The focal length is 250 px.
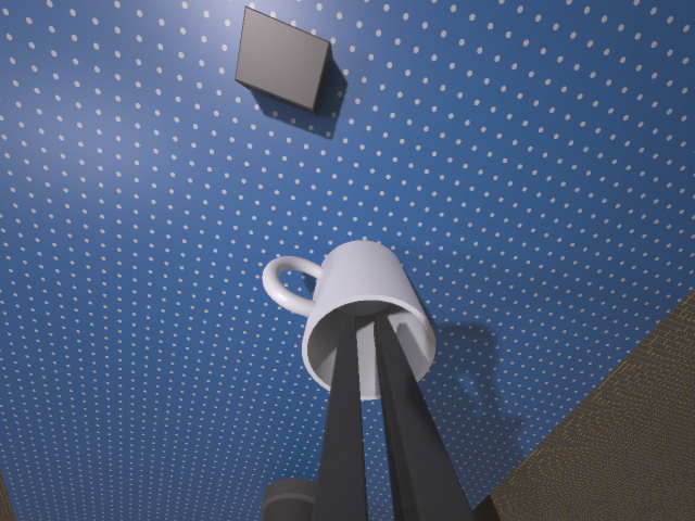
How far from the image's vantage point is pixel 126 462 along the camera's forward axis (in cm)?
32.6

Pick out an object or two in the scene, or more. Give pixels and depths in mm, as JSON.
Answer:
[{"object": "mug", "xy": [349, 283], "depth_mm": 142}, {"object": "block", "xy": [282, 62], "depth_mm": 142}]

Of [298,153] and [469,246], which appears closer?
[298,153]

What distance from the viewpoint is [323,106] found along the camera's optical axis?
17.2 cm

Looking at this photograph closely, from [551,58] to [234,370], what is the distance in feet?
1.198

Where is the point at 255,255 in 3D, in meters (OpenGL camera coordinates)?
(-0.078, 0.004, -0.214)

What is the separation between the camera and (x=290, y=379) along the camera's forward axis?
10.60 inches

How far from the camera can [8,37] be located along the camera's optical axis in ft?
0.516

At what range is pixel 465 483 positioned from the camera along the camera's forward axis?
34.4cm

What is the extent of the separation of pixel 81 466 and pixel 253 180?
0.451 meters

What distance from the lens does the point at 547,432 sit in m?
0.303

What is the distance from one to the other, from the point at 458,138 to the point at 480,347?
0.647ft

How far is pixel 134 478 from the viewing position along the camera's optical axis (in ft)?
1.112

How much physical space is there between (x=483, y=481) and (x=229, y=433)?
342mm

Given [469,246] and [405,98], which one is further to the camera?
[469,246]

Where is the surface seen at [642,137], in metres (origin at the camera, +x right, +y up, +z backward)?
(0.210, 0.088, -0.179)

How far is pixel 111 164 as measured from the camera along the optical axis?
0.186m

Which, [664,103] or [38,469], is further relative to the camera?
[38,469]
